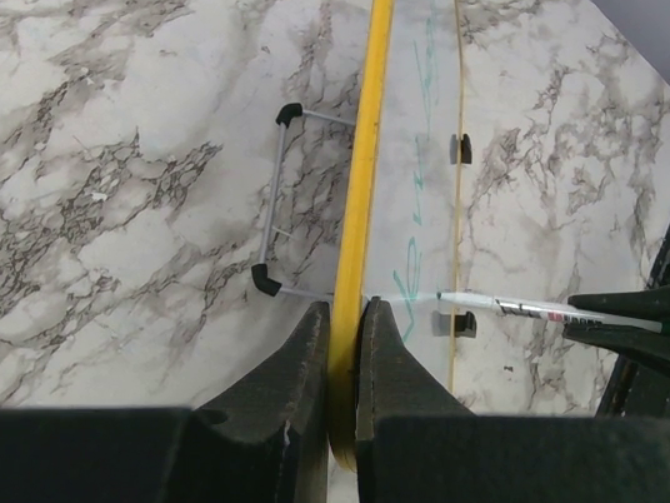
Q1. side-to-side offset of the marker seen at (559, 313) from fingertips
A rough figure will do. Write numbers in words.
A1. right by one hundred ten millimetres

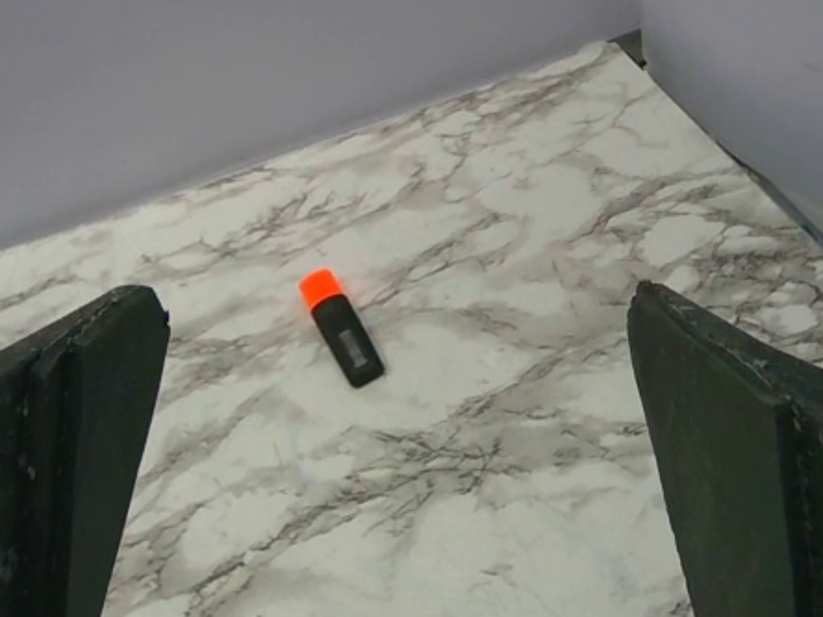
Q2. side-to-side offset of the orange-capped dark marker from fingertips
A rough figure will do. Write numbers in words.
A2. left by fifty-nine millimetres

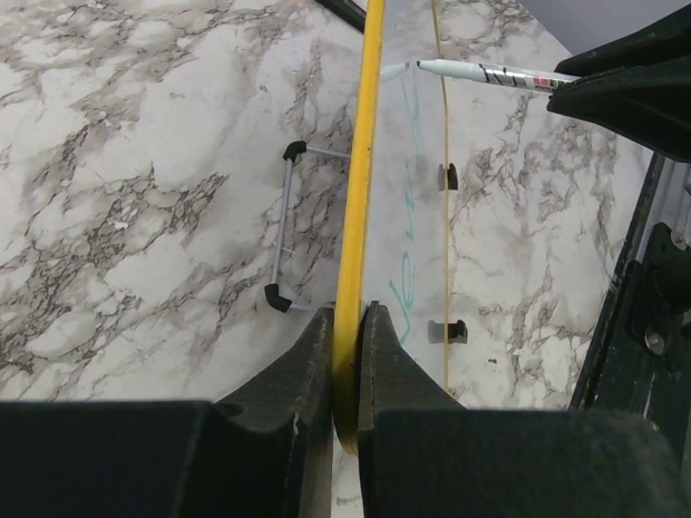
Q3. side-to-side offset of the marker seen at (499, 75) from fingertips
A rough figure will do. Write numbers in words.
A3. right by seventy-five millimetres

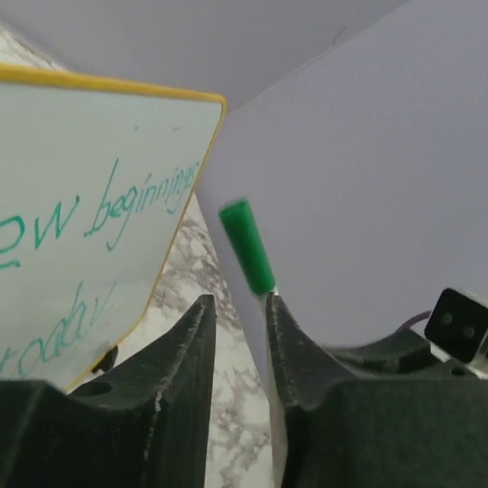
Q4. side-to-side offset of the green marker cap from fingertips
A rough figure will do. Write numbers in words.
A4. left by two millimetres

